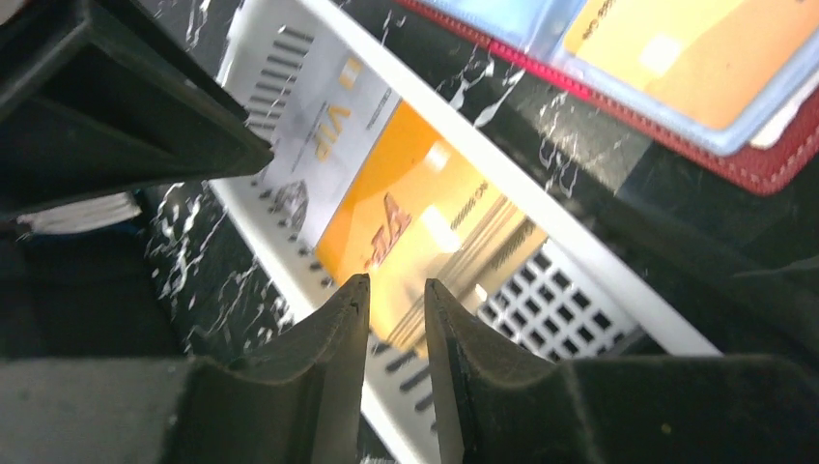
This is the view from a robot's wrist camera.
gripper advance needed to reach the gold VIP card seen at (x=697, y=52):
3 centimetres
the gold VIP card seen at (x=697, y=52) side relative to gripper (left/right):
Right
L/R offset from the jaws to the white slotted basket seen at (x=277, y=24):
Left by 5 centimetres
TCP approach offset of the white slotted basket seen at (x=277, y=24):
11 centimetres
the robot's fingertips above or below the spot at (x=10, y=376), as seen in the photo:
Above
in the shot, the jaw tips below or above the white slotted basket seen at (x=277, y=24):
Below
